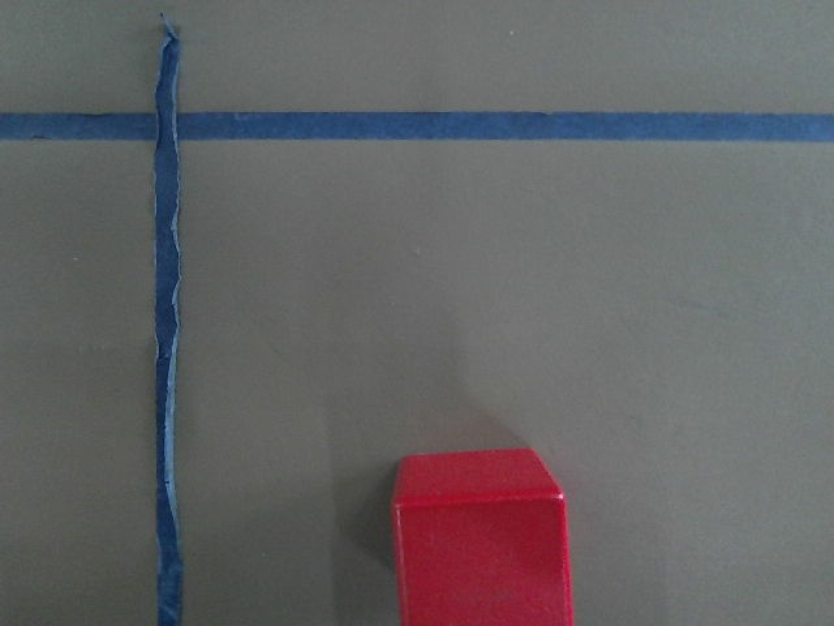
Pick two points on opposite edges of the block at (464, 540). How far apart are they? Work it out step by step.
Real size ≈ 4.8 cm
Opposite edges: (395, 544), (568, 535)
Size in pixels = √((568 − 395)² + (544 − 535)²) = 173 px
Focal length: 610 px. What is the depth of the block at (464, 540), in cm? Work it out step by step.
Depth = focal length × real size / size in pixels = 610 × 4.8 / 173 = 16.9 cm
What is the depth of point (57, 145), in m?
0.220
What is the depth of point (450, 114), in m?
0.216
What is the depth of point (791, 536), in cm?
22.1
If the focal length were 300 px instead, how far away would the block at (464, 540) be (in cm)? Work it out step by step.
Depth = focal length × real size / size in pixels = 300 × 4.8 / 173 = 8.3 cm
